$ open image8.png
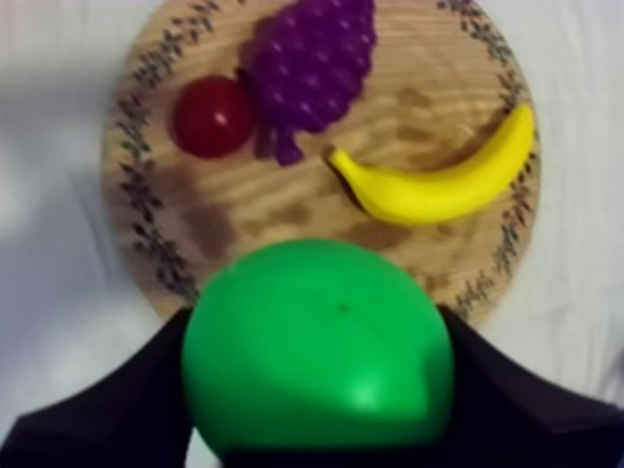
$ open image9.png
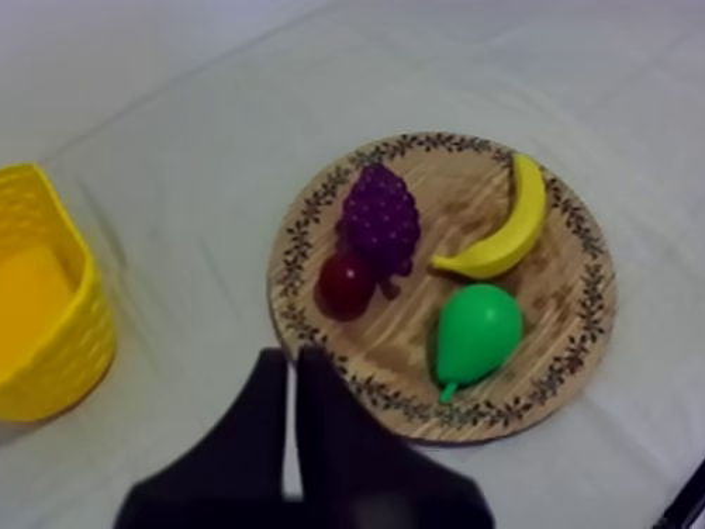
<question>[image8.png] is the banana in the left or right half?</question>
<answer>right</answer>
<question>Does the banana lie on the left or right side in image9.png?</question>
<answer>right</answer>
